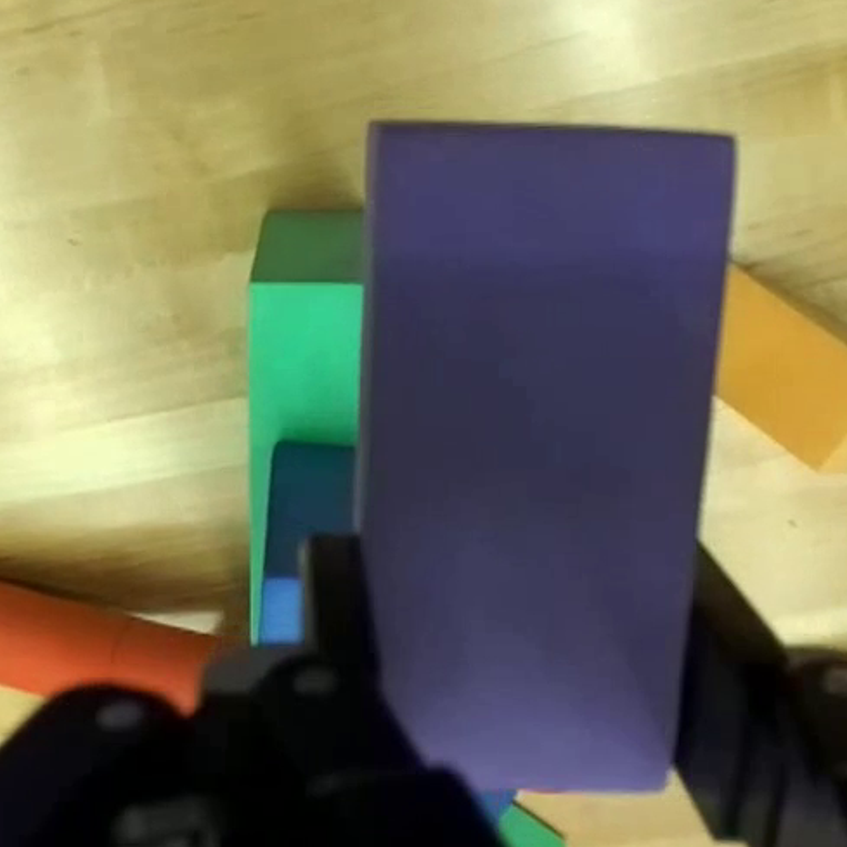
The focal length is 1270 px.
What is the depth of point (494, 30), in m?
0.394
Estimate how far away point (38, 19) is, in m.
0.400
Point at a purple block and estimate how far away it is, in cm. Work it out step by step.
Pixel: (546, 364)
Opposite edges: (533, 790), (552, 129)
Size in pixels = √((552 - 533)² + (790 - 129)²) = 661 px
Real size ≈ 7.4 cm
Depth = focal length · real size / size in pixels = 1270 · 7.4 / 661 = 14.2 cm
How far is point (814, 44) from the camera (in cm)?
39.2
